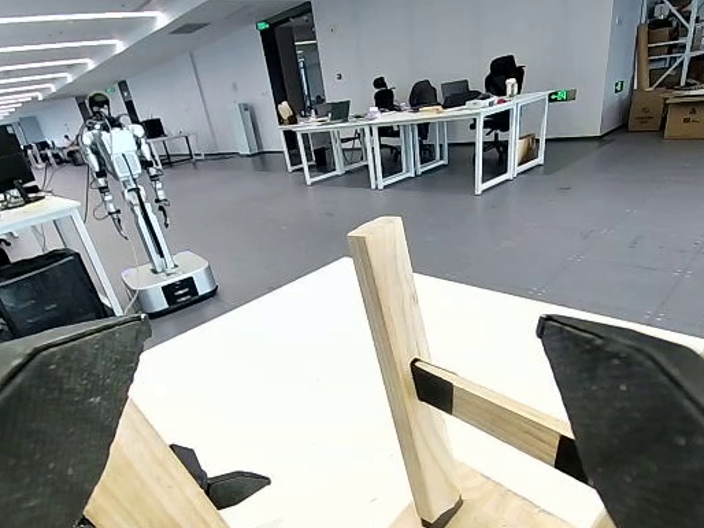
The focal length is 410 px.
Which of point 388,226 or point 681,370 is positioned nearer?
point 681,370

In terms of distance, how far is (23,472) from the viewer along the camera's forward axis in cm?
5.7

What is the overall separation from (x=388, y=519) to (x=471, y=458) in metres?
0.091

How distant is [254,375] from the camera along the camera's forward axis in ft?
1.735

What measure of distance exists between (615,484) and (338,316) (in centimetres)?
56.4

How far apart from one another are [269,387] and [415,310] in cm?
31.4

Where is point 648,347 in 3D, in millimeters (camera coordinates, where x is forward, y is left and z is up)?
(66, -47, -13)

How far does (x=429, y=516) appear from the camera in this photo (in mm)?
271

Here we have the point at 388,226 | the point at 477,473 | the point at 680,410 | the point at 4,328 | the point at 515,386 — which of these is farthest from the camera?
the point at 4,328

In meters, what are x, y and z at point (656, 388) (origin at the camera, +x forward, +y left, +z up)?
(0.061, -0.045, -0.018)

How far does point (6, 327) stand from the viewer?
7.297 feet

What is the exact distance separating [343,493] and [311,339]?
26.3 centimetres

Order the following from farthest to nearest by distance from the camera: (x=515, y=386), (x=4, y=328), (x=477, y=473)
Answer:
(x=4, y=328) → (x=515, y=386) → (x=477, y=473)

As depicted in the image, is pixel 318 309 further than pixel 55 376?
Yes

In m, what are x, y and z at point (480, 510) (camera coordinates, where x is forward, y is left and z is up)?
(0.282, -0.091, -0.175)

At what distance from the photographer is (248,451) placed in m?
0.407

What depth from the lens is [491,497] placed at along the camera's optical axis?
290mm

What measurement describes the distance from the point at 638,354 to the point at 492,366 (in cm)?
42.4

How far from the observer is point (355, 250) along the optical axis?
22.6 cm

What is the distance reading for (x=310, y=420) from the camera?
1.417 ft

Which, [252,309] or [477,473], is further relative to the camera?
[252,309]

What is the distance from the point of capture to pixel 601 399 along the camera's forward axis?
7.4 cm

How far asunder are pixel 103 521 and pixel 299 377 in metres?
0.368
